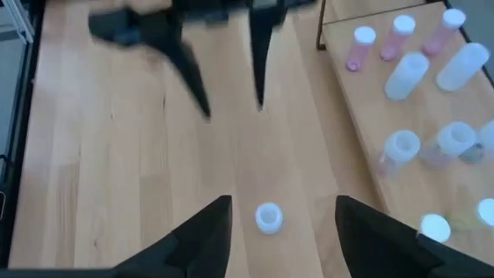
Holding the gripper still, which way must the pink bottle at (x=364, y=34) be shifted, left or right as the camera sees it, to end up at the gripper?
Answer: left
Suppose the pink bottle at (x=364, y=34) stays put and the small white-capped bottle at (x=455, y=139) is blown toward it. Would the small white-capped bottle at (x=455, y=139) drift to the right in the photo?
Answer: no
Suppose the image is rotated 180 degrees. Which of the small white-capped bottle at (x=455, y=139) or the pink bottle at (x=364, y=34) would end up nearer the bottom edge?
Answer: the pink bottle
